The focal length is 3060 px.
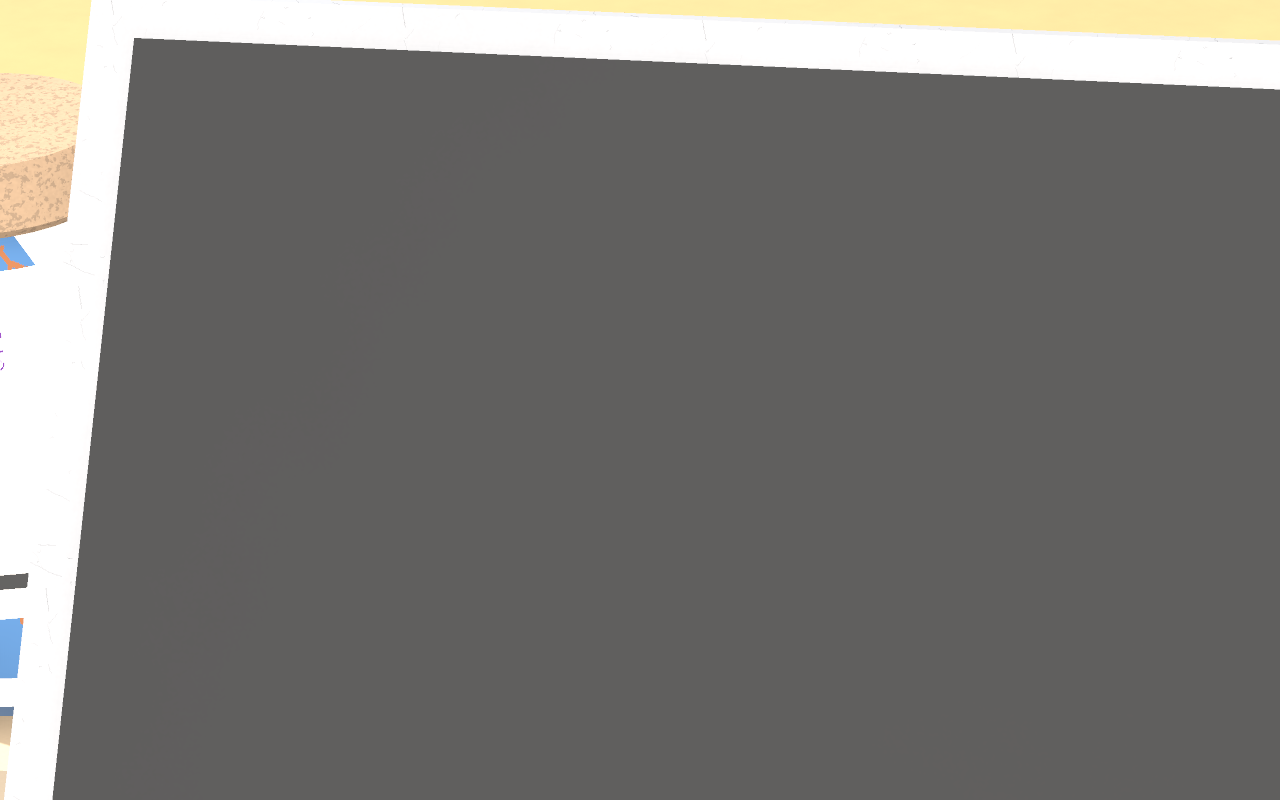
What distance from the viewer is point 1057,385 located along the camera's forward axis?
20.62 inches

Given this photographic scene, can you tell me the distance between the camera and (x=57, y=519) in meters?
0.546

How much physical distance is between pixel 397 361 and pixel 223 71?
6.3cm

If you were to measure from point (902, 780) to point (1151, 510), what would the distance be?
6.2 centimetres

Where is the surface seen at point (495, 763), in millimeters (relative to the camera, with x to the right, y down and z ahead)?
(-25, 63, 528)

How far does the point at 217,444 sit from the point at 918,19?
2.597m

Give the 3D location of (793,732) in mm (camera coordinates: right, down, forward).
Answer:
(26, 57, 522)

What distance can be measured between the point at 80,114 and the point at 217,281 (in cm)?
4.1

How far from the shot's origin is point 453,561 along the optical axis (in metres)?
0.534

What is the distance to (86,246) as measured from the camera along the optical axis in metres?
0.553

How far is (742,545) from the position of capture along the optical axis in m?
0.528

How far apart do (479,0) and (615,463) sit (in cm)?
266.2

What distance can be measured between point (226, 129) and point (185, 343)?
0.130 ft

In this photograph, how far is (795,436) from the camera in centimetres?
52.9

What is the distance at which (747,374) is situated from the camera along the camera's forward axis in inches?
20.93

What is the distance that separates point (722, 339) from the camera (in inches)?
20.99

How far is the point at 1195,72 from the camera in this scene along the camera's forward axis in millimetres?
529

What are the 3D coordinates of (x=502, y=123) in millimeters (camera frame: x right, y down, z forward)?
(-24, -49, 545)
